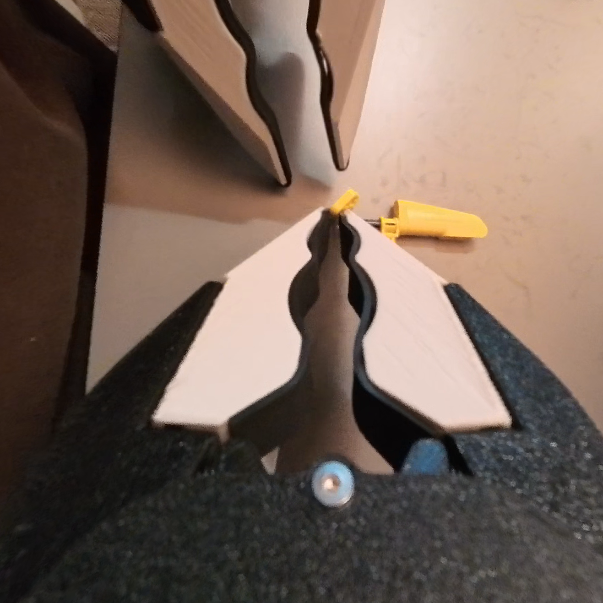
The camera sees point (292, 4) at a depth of sixteen centimetres.
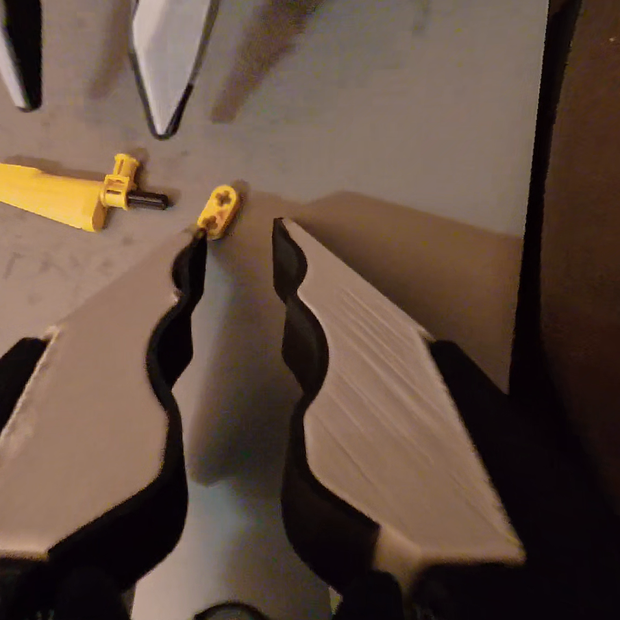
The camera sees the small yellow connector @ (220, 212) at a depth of fifteen centimetres.
